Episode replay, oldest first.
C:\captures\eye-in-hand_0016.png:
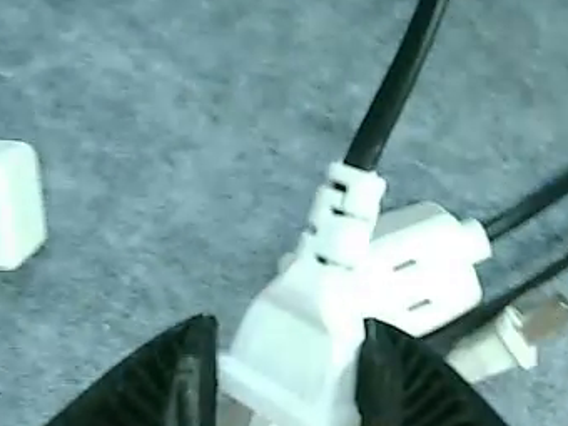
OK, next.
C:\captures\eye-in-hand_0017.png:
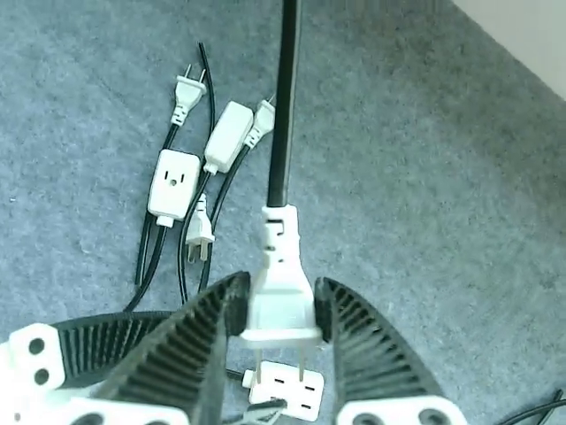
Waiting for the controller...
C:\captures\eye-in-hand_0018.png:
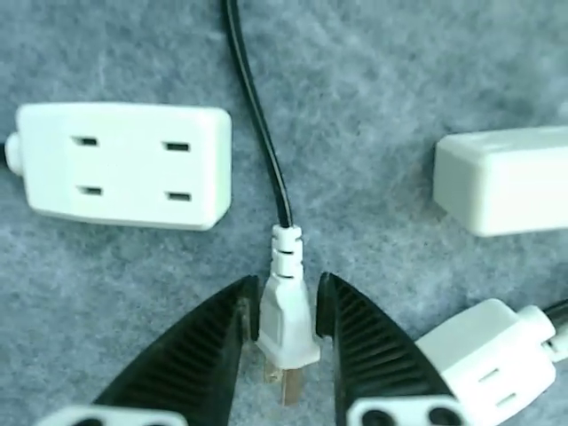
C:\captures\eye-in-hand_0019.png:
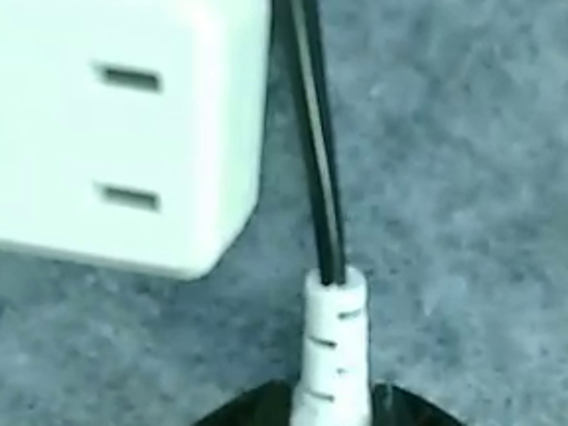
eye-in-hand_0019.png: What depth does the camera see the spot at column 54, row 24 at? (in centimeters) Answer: Approximately 8.9 cm.
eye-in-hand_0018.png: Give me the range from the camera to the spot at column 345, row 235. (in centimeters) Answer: 12.9 cm, roughly.
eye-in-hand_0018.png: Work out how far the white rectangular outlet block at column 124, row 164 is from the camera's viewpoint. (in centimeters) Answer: I'd estimate 9.9 cm.
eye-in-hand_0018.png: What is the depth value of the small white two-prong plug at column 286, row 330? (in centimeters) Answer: About 11.1 cm from the camera.
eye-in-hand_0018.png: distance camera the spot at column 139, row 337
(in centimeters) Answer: Close to 13.4 cm.
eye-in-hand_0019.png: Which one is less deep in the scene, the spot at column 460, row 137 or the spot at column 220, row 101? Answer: The spot at column 220, row 101 is nearer.
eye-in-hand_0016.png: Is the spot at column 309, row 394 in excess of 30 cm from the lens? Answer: No
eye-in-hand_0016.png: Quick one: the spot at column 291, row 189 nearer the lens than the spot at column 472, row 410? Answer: No
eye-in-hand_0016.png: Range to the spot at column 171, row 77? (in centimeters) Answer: 20.6 cm from the camera.
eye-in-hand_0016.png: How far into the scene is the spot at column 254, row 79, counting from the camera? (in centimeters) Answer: It's roughly 20.7 cm from the lens.
